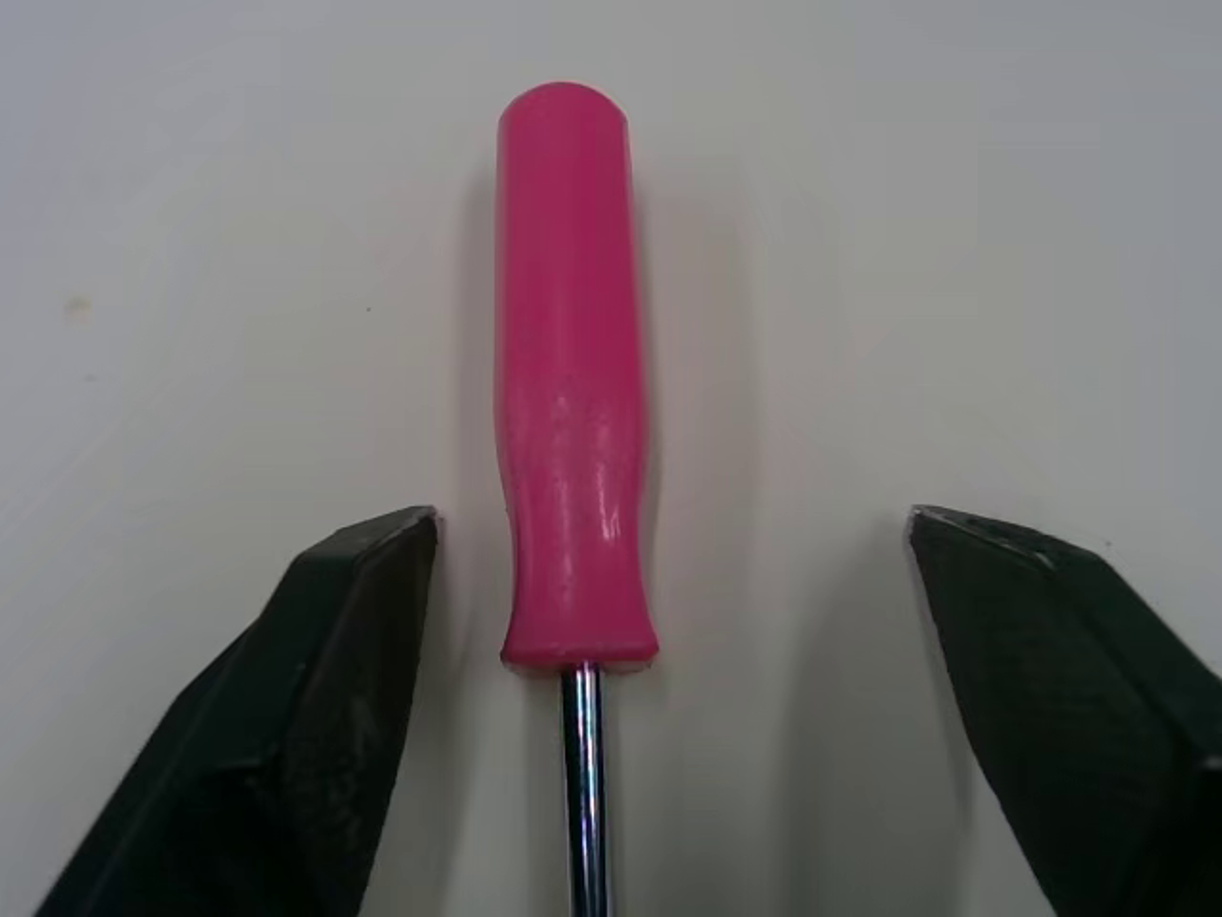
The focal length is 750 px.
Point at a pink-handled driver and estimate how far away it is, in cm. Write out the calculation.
Location: (569, 381)
Edge pixels: (506, 502), (640, 498)
Size in the image = sqrt((640 - 506)^2 + (502 - 498)^2) = 134 px
Actual size: about 1.7 cm
Distance from the camera = focal length * actual size / size in the image = 750 * 1.7 / 134 = 9.5 cm
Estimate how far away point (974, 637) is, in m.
0.085
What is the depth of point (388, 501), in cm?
10.8
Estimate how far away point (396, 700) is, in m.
0.085
